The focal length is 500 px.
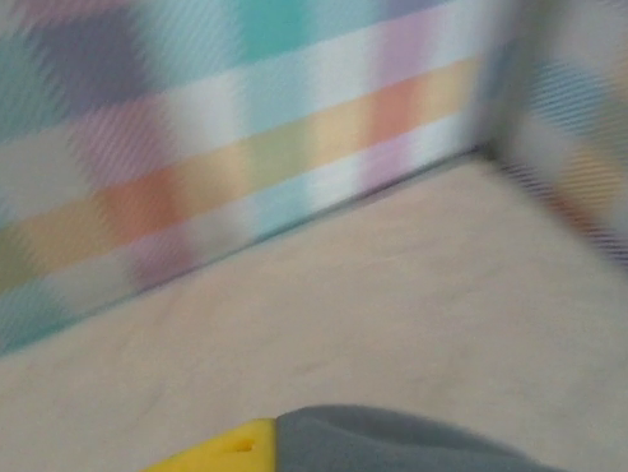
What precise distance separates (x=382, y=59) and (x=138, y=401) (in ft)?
1.588

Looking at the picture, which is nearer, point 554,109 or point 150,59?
point 150,59

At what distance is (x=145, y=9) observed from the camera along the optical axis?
42.1cm

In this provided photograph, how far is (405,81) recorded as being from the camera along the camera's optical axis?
659 mm

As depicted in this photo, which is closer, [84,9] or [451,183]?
[84,9]

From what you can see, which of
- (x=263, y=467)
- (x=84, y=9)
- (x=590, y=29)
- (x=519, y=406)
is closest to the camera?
(x=263, y=467)

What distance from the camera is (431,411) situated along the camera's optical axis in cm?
53.5

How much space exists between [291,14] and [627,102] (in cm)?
43.9

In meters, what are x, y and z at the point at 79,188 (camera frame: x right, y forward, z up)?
(-0.240, 0.497, 0.049)

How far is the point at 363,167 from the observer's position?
727mm

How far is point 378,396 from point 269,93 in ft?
1.149

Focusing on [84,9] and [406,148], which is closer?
[84,9]

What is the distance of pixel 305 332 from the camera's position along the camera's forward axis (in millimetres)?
594

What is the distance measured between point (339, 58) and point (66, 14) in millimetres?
291

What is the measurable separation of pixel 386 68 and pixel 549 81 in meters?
0.265

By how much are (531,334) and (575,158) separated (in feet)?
0.952

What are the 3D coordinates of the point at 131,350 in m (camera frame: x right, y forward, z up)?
(-0.215, 0.569, -0.134)

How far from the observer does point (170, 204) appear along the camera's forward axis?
576 millimetres

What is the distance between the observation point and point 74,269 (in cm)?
56.0

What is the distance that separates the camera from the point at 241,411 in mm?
526

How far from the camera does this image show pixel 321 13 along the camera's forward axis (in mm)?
521

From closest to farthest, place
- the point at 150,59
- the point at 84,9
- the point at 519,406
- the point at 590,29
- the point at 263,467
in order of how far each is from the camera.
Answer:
the point at 263,467 < the point at 84,9 < the point at 150,59 < the point at 519,406 < the point at 590,29

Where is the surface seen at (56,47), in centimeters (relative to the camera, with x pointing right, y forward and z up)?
(-21.2, 40.1, 15.5)
